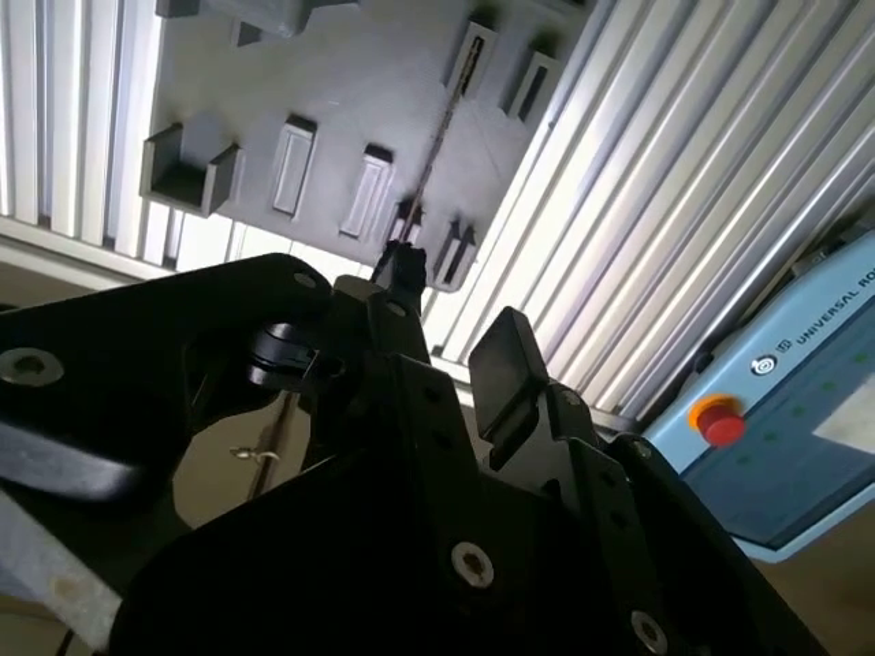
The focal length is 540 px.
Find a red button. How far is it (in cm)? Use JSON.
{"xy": [721, 424], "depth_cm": 36.8}
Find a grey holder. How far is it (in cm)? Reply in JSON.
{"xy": [174, 183], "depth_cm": 30.9}
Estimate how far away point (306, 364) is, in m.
0.101
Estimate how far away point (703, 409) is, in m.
0.383
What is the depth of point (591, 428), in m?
0.113
